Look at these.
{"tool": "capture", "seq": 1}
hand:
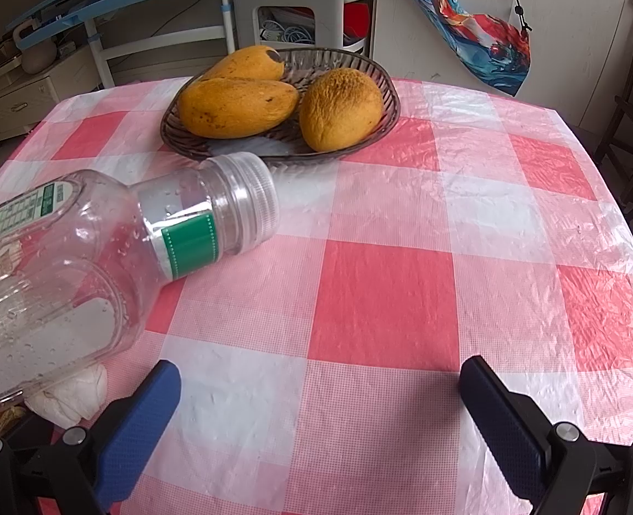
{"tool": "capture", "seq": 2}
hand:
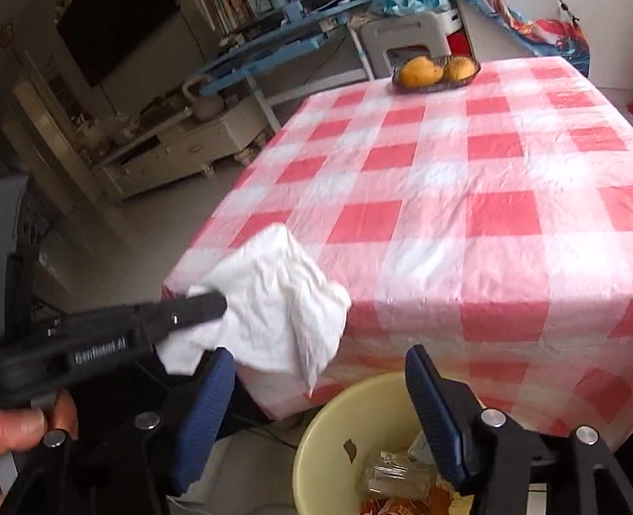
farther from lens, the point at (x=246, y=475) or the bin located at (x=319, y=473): The point at (x=246, y=475).
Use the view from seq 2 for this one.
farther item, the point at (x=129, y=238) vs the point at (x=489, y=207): The point at (x=129, y=238).
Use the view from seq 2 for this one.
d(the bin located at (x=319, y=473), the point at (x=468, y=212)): 31.5cm.
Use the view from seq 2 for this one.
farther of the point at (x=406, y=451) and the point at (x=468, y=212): The point at (x=406, y=451).
